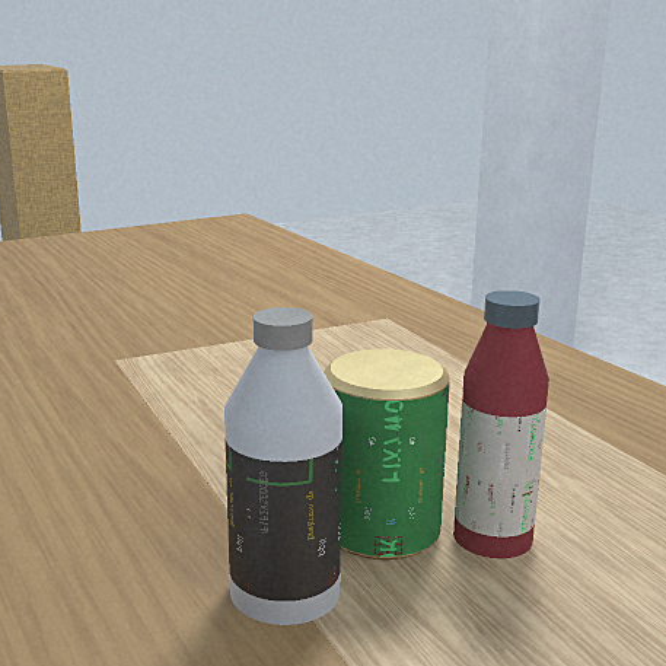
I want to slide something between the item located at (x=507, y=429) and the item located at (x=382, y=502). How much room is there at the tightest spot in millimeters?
8
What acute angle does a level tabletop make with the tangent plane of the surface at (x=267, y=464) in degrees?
89
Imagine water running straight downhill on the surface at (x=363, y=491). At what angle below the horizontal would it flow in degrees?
90
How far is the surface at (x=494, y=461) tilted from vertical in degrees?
0
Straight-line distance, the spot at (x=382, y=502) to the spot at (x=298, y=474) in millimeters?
89
